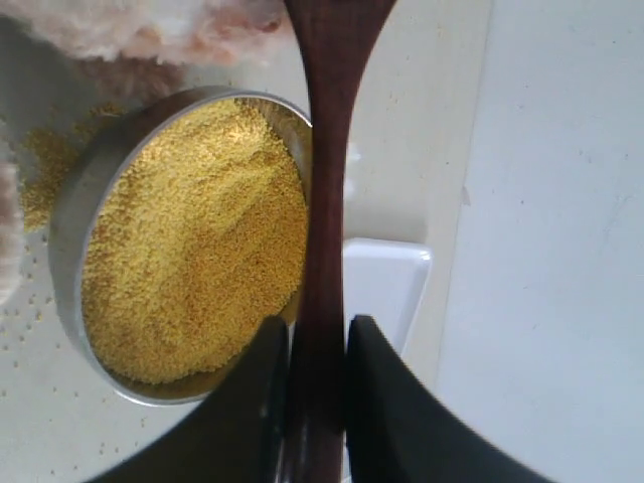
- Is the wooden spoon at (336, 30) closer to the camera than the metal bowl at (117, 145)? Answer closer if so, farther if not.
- Closer.
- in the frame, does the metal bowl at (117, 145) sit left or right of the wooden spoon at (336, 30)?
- Left.
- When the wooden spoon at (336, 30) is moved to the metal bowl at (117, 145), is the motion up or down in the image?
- Down.
